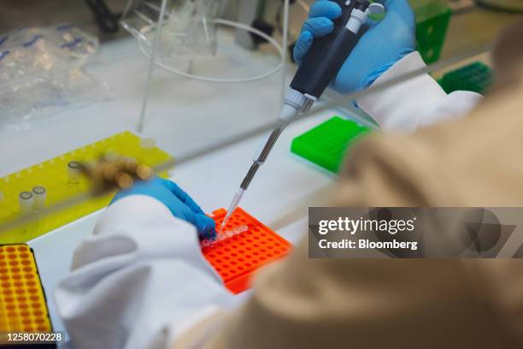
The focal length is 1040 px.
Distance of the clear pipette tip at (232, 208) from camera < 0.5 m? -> No
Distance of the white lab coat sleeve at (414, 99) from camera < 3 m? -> Yes
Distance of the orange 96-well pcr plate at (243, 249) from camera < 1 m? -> No
